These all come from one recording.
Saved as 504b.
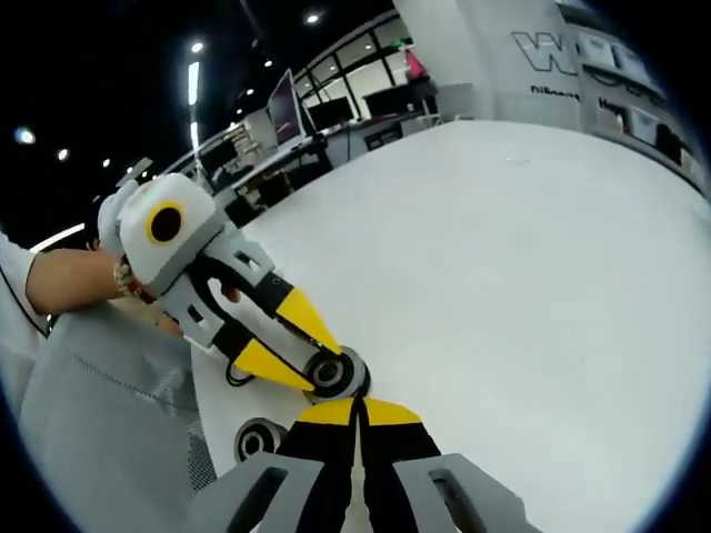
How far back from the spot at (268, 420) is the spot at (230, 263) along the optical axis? Approximately 2.4 centimetres
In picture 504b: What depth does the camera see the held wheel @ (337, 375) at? Approximately 13.1 centimetres
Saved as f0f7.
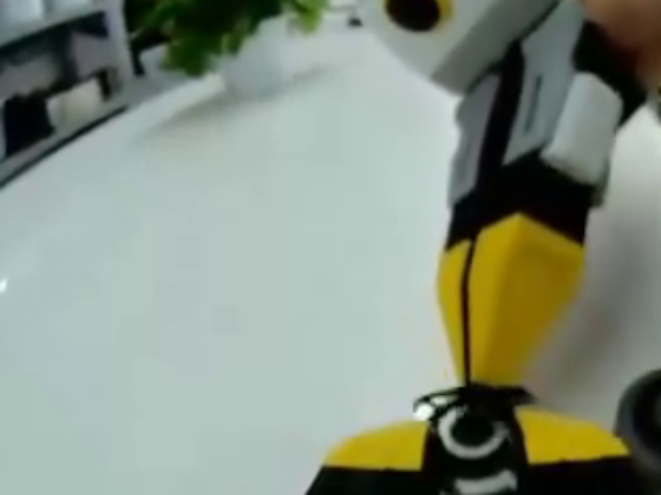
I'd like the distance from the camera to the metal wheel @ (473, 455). Approximately 11.3 centimetres
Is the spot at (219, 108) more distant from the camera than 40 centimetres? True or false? True
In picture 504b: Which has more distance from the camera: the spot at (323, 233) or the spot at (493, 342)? The spot at (323, 233)
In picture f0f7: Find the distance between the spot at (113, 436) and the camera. Approximately 17.9 centimetres
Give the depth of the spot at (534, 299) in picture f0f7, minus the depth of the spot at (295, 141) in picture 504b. -50.4 centimetres
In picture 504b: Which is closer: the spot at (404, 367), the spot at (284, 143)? The spot at (404, 367)
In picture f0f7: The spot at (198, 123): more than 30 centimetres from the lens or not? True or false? True
